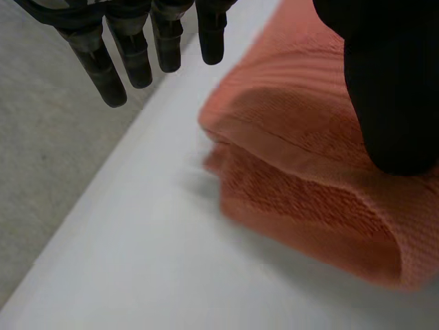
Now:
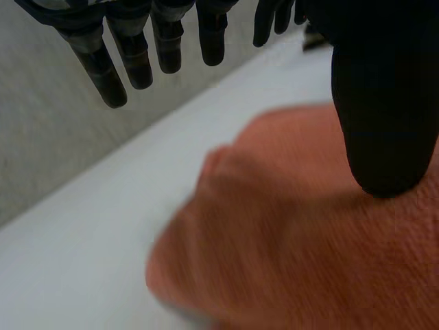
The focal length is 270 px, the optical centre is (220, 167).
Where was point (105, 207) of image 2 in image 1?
[155, 157]
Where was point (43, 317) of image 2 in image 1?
[139, 266]
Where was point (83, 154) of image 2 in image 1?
[111, 125]
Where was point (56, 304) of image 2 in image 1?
[147, 251]
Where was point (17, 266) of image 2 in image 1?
[93, 239]
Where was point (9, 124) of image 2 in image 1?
[30, 115]
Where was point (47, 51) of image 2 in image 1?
[34, 25]
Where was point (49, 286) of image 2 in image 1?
[132, 240]
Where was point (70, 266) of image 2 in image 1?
[145, 216]
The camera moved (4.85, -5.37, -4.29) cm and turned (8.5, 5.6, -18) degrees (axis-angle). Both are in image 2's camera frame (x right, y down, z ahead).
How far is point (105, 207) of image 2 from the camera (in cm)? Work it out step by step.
In image 1: (155, 157)
Lens distortion: small
Corrected for the turn = (155, 157) rotated by (-8.5, -5.6, 18) degrees = (127, 172)
Shift in y = 172 − 207 = -35 px
Pixels from centre = 172 − 167 = 5 px
Depth = (focal length × move down − pixels from centre × move ahead) ÷ shift = (270 × (-5.37) − 5 × (-4.29)) ÷ (-35) = (-1449.9 − (-21.45)) ÷ (-35) = -1428.45 ÷ (-35) = 40.8 cm
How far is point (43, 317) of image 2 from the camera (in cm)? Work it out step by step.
In image 1: (139, 266)
Lens distortion: small
Corrected for the turn = (139, 266) rotated by (-8.5, -5.6, 18) degrees = (67, 281)
Shift in y = 281 − 317 = -36 px
Pixels from centre = 281 − 167 = 114 px
Depth = (focal length × move down − pixels from centre × move ahead) ÷ shift = (270 × (-5.37) − 114 × (-4.29)) ÷ (-36) = (-1449.9 − (-489.06)) ÷ (-36) = -960.84 ÷ (-36) = 26.7 cm
